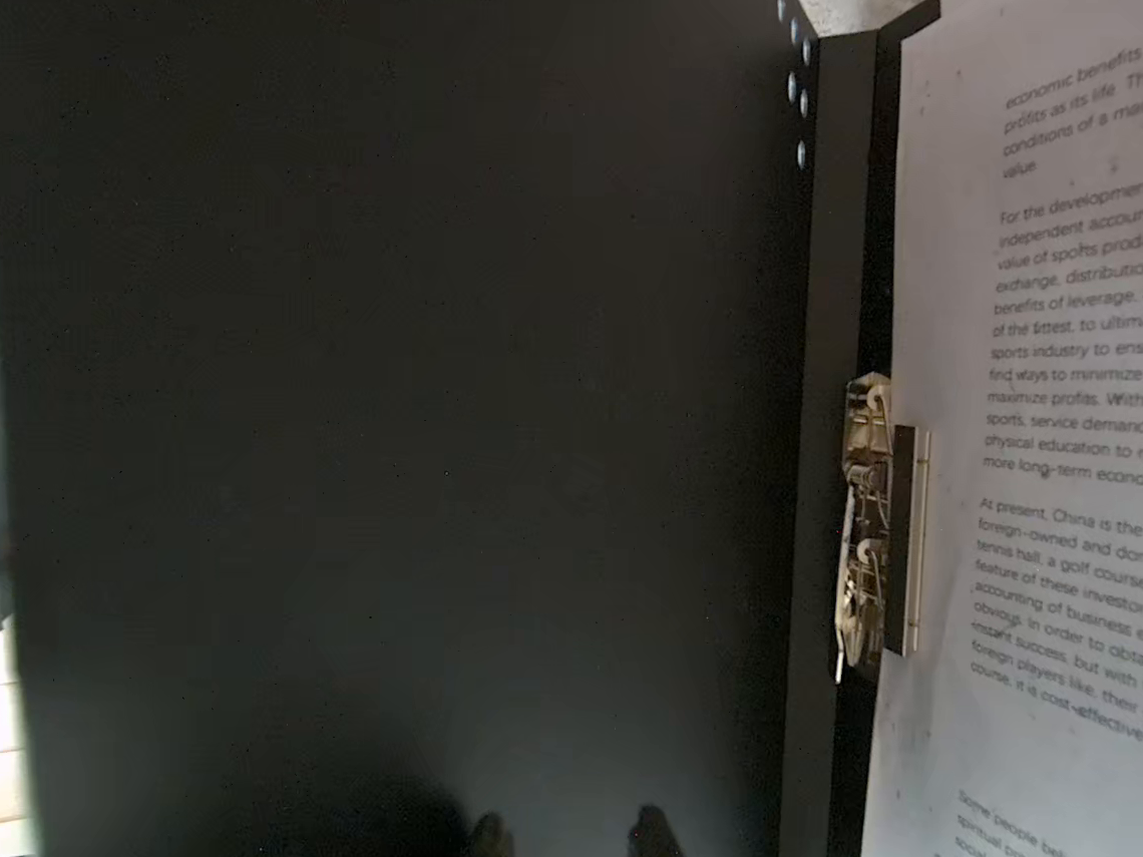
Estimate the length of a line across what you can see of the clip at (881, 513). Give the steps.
True size ~ 9.4 cm
Edge pixels: (873, 678), (889, 381)
Size in pixels = sqrt((889 - 873)**2 + (678 - 381)**2) = 297 px
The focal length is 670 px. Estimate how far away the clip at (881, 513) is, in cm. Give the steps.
Depth = focal length * true size / size in pixels = 670 * 9.4 / 297 = 21.2 cm
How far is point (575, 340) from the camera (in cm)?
10.9
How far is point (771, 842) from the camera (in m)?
0.252
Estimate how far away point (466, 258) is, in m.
0.085
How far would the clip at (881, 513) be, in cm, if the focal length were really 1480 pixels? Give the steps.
Depth = focal length * true size / size in pixels = 1480 * 9.4 / 297 = 46.8 cm
